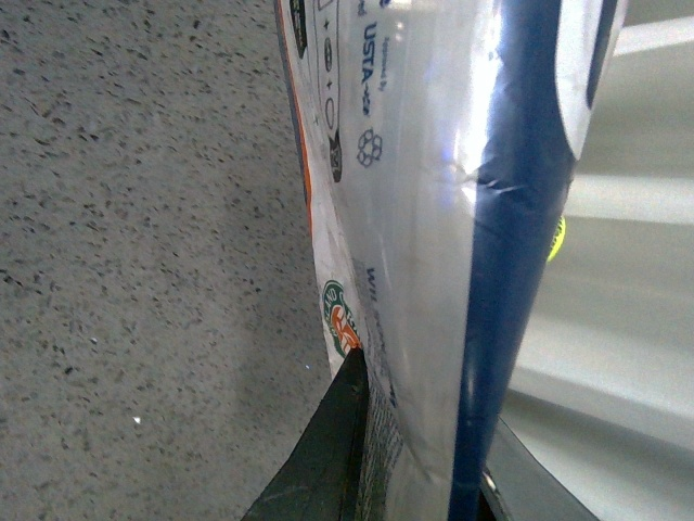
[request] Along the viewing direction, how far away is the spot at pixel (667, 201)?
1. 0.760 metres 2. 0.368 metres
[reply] 2
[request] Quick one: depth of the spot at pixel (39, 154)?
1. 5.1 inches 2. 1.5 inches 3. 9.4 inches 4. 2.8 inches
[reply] 1
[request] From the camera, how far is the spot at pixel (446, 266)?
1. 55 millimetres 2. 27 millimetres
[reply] 1
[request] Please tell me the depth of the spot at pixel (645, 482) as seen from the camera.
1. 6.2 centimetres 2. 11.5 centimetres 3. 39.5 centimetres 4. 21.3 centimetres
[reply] 3
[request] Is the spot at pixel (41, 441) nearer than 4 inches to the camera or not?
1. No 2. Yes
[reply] 1
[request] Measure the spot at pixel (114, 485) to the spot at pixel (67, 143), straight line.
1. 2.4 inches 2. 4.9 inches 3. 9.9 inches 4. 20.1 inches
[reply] 2
